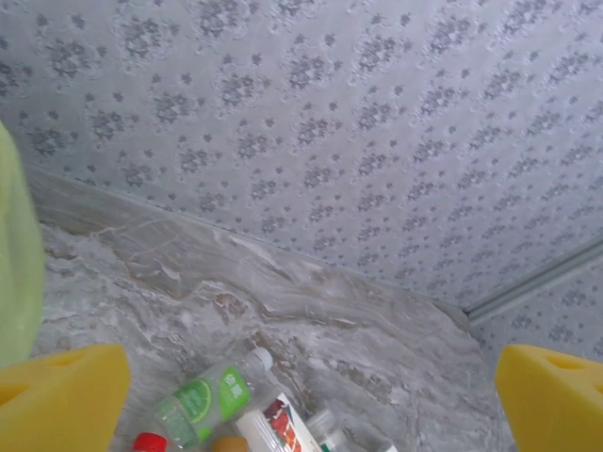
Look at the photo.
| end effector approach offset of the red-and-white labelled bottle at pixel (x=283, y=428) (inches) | 7.9 |
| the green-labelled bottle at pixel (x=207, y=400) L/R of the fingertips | left |
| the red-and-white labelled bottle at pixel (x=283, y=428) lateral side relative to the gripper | left |
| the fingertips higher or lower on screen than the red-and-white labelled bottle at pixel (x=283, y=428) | higher |
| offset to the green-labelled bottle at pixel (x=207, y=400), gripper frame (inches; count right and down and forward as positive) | (-4.2, 10.2, 7.8) |
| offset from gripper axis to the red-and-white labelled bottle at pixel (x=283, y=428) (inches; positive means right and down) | (-1.1, 12.0) |
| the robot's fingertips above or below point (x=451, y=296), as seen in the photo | below |
